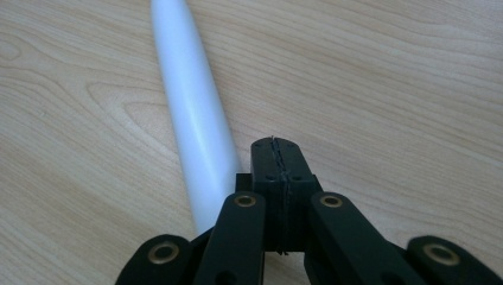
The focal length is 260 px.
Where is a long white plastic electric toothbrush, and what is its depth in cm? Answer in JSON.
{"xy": [207, 149], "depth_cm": 11.7}
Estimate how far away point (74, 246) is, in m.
0.12
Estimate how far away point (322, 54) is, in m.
0.15
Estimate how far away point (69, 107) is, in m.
0.14
